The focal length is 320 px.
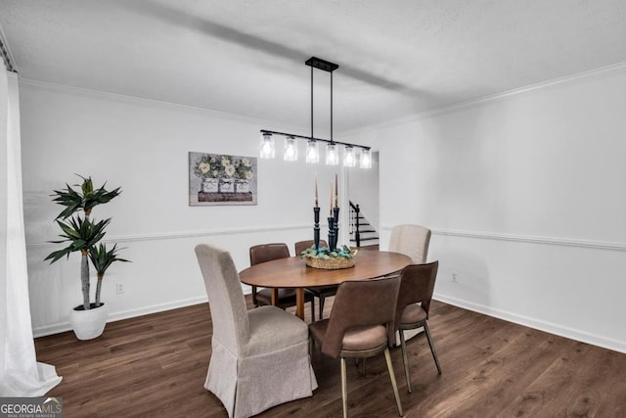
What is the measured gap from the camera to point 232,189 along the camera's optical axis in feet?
14.1

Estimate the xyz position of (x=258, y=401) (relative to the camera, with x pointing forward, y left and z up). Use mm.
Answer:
(1978, 337, -1198)

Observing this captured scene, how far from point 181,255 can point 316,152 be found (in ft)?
7.57

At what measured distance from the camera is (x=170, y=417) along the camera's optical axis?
196cm

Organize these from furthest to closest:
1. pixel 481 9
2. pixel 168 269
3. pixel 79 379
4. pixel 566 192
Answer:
pixel 168 269, pixel 566 192, pixel 79 379, pixel 481 9

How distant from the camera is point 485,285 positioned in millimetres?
3660

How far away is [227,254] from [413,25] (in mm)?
1874

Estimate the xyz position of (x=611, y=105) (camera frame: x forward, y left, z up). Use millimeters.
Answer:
(2787, -2618, 908)

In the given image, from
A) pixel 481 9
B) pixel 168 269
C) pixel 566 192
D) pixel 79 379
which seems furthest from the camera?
pixel 168 269

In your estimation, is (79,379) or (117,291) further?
(117,291)

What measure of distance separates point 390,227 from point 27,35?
13.9 ft

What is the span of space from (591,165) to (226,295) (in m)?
3.34

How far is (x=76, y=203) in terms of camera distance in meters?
2.96

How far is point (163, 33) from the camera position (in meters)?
2.18

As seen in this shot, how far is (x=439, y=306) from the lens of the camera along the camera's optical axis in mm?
3900

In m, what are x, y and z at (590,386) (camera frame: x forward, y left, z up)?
(2.26, -1.97, -1.26)

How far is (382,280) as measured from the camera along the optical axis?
182cm

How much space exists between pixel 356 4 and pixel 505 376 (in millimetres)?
2758

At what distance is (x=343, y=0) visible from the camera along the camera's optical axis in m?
1.81

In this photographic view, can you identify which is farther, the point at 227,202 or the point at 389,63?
the point at 227,202

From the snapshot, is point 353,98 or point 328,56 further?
point 353,98

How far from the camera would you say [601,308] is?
2.87m

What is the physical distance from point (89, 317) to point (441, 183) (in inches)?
162
